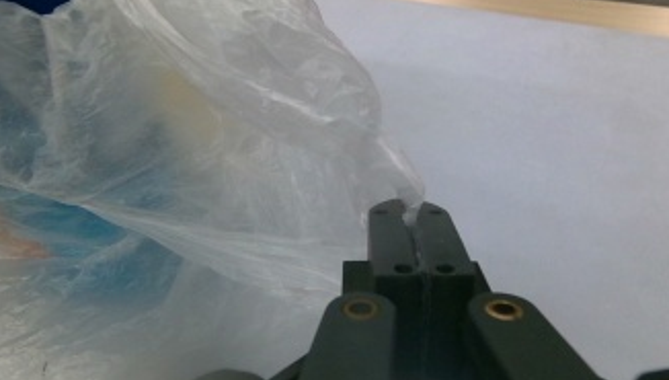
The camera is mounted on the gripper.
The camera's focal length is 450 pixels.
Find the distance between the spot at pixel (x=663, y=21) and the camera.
Estimated at 325 mm.
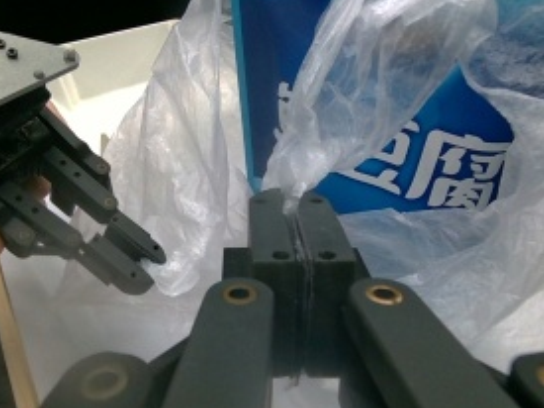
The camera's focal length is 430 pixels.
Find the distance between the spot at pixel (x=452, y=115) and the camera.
Estimated at 179 mm.
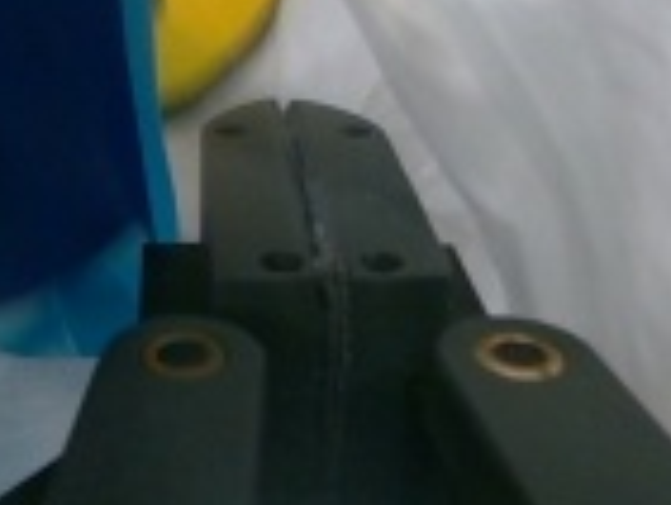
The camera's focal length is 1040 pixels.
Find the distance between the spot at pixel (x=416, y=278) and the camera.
Estimated at 81 mm.
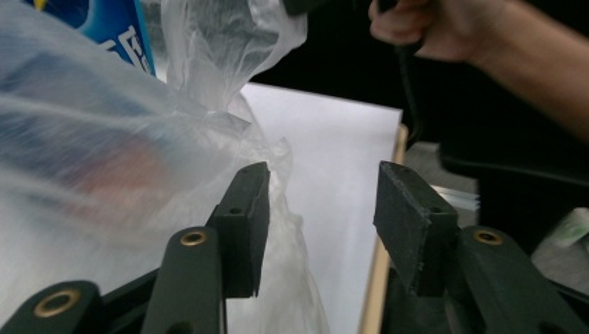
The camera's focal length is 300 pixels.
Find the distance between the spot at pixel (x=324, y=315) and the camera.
Estimated at 221 mm.
